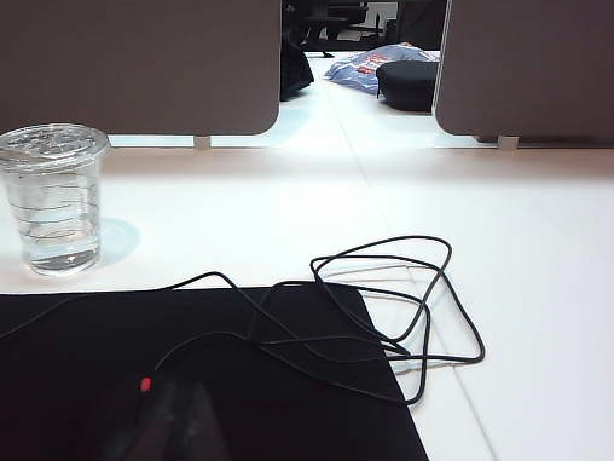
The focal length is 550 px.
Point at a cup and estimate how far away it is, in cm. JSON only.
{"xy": [47, 165], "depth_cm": 40.1}
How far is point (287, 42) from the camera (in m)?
0.955
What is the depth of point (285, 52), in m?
0.962
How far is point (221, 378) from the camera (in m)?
0.339
